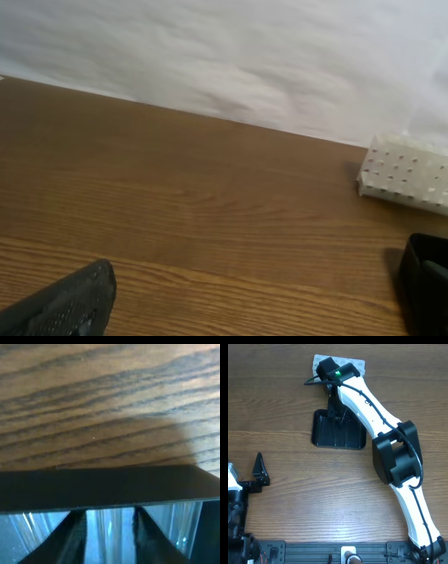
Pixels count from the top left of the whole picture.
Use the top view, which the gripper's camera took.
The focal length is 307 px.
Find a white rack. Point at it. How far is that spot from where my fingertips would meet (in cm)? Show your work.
Where the fingertips would meet: pixel (262, 280), depth: about 9.6 cm
White rack: pixel (419, 175), depth: about 46.3 cm
Ahead = object depth - fingertip depth = 46.3 - 9.6 = 36.7 cm
Right of the fingertips: about 24.0 cm
Down from the fingertips: about -2.2 cm
Distance = sqrt(ahead^2 + right^2 + down^2) = sqrt(36.7^2 + 24.0^2 + (-2.2)^2) = 43.9 cm
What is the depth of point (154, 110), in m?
0.608
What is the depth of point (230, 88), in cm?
60.2
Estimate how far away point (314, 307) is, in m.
0.293
